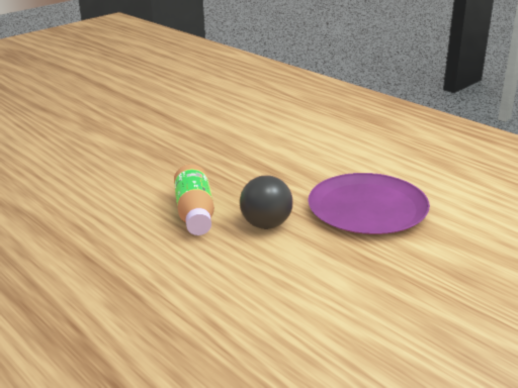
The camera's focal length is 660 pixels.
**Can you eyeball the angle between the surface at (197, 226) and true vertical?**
0 deg.

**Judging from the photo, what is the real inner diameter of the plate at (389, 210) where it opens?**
15.1 cm.

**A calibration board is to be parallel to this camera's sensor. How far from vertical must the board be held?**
30 deg.

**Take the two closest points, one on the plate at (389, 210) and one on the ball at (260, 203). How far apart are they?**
2.9 cm.

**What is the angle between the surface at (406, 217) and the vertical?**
88 deg.

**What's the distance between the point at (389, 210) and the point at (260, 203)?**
17.9 cm.

